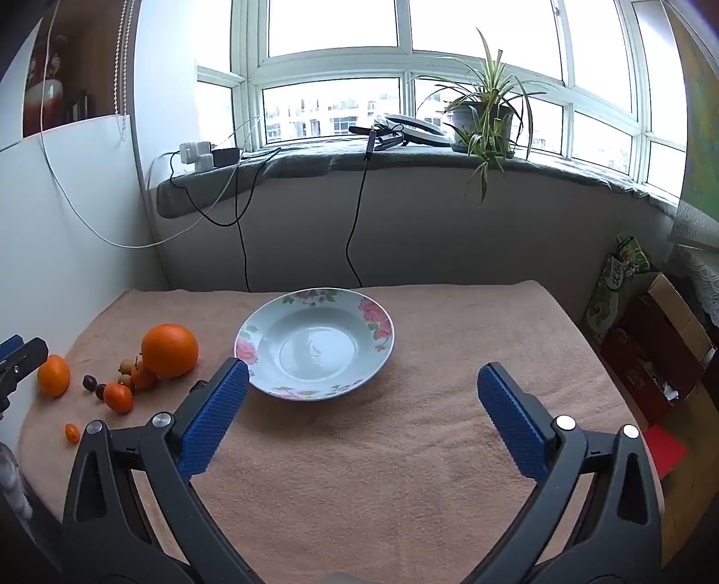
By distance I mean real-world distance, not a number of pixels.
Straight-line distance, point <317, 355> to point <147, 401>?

22.5 centimetres

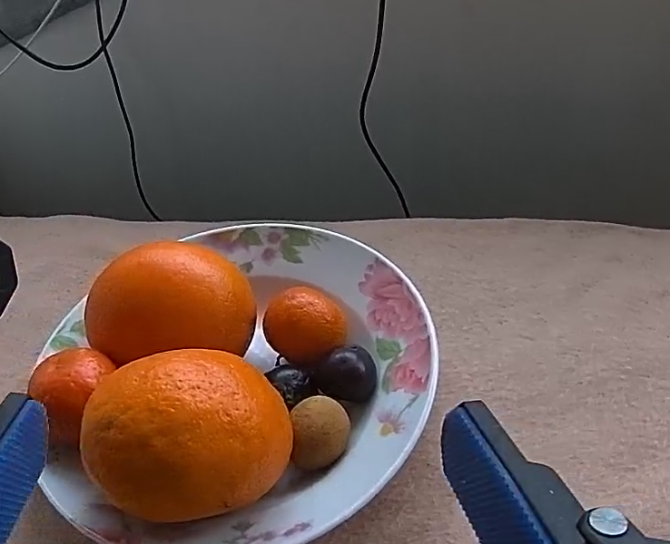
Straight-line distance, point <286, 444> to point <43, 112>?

46.9 centimetres

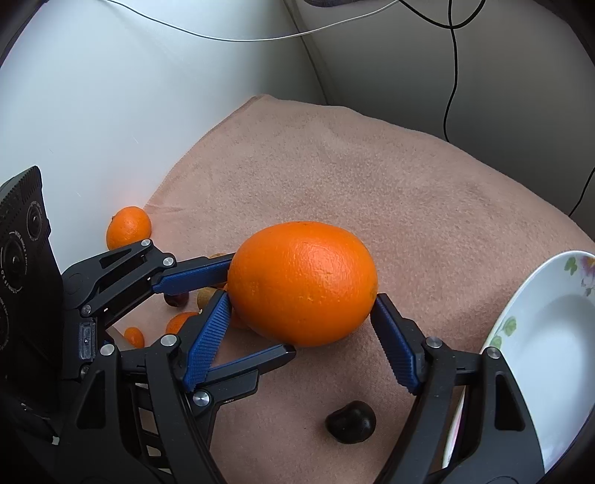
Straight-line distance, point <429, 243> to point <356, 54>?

31.8 centimetres

